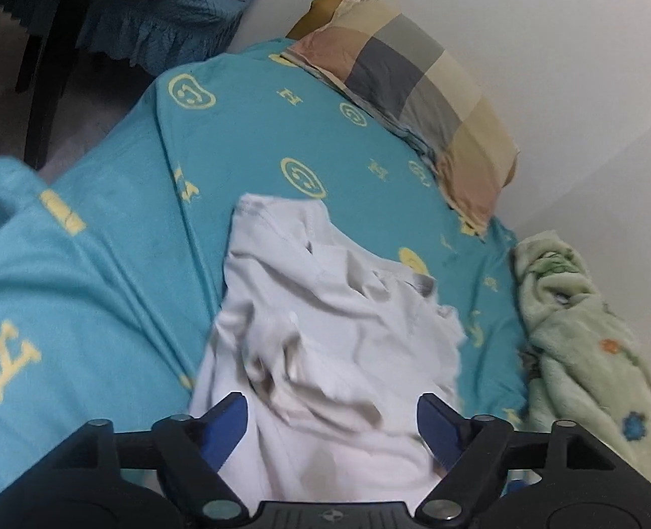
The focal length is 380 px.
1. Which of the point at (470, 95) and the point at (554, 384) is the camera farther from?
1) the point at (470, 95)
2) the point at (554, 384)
1) the point at (470, 95)
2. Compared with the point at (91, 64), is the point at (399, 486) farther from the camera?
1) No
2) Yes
1) No
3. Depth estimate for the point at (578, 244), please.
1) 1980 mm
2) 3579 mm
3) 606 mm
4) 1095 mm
4) 1095 mm
